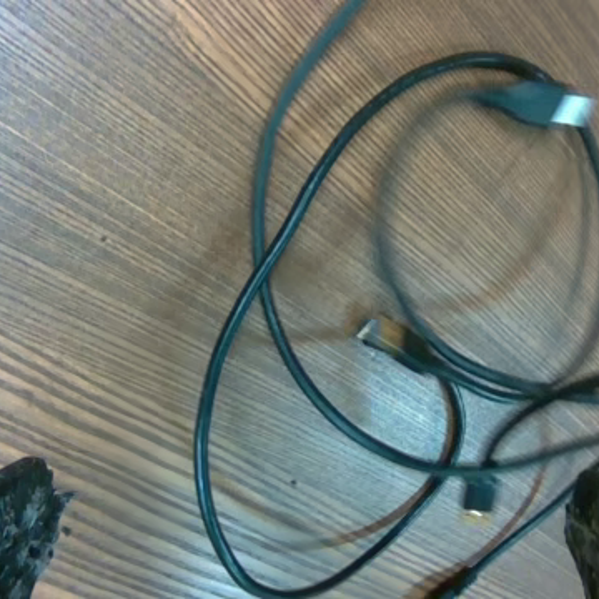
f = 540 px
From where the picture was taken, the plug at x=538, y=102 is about 26.4 cm away.
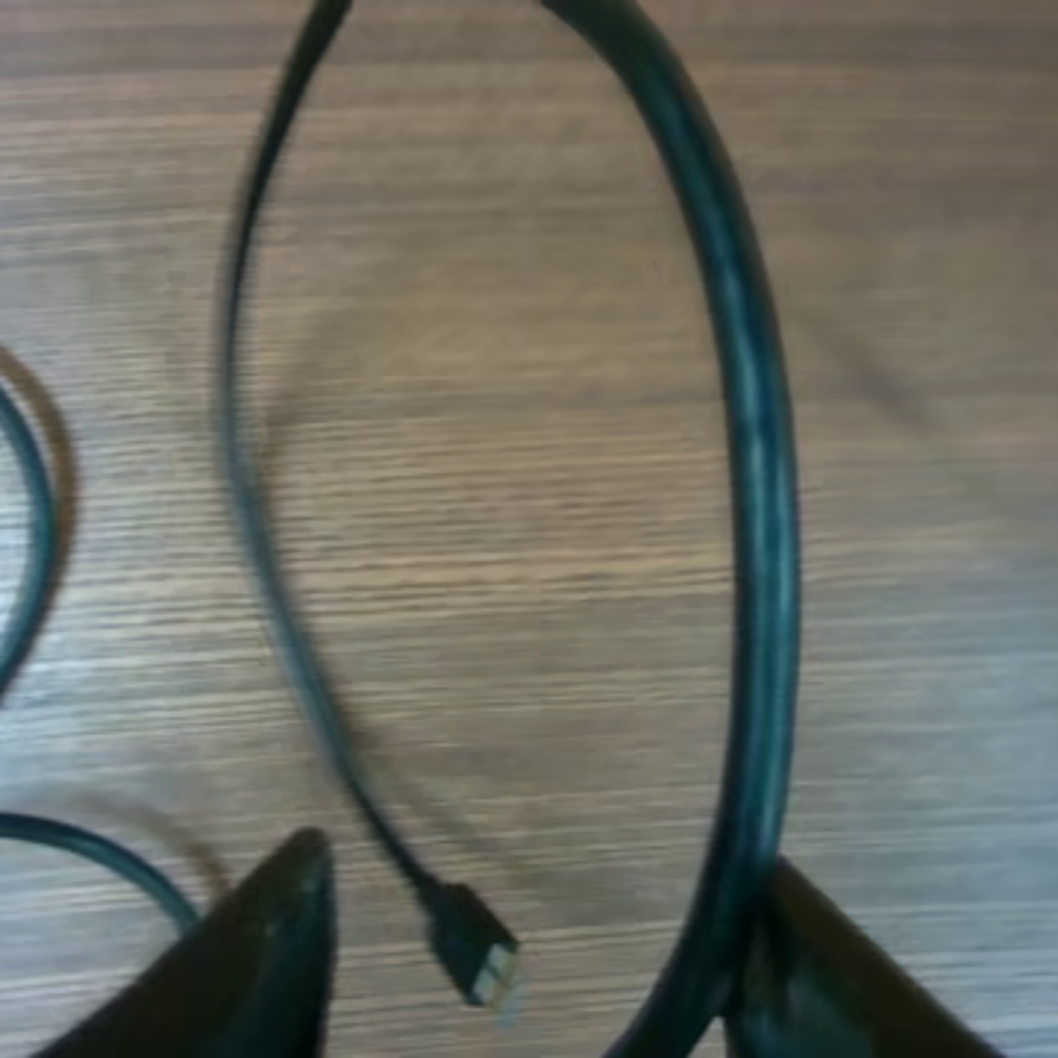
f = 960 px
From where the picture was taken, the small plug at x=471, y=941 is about 23.3 cm away.
